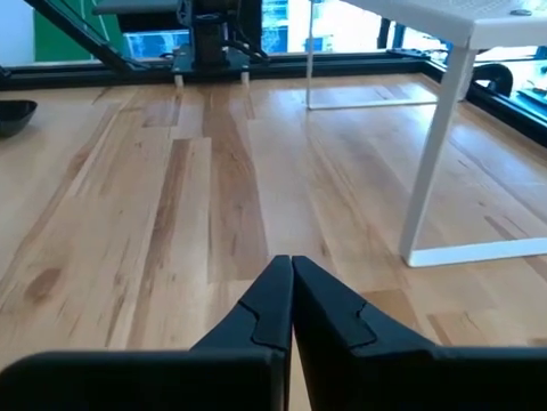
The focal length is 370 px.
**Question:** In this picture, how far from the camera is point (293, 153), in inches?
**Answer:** The camera sees point (293, 153) at a depth of 16 in.

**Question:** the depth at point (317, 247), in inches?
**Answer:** From where the picture was taken, point (317, 247) is about 11 in away.

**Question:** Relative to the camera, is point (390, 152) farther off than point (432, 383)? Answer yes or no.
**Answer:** Yes

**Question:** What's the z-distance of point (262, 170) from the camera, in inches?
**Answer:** The camera sees point (262, 170) at a depth of 15 in.

